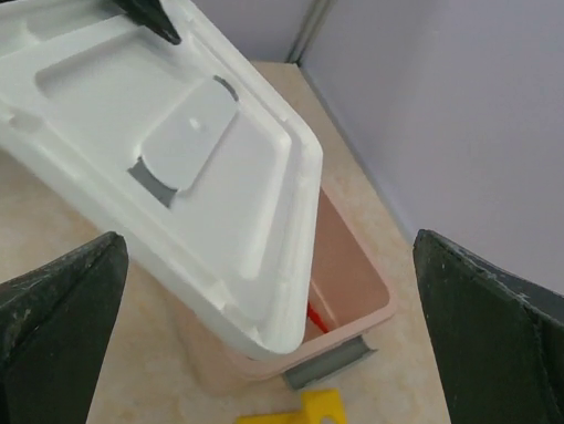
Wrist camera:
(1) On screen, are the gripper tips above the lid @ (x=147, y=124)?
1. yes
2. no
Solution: 2
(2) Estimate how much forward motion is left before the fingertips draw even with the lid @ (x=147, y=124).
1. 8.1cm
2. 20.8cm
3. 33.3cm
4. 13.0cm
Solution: 4
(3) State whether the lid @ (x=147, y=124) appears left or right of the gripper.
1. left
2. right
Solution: 1
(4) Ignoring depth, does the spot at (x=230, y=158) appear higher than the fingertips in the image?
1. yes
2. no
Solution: 1
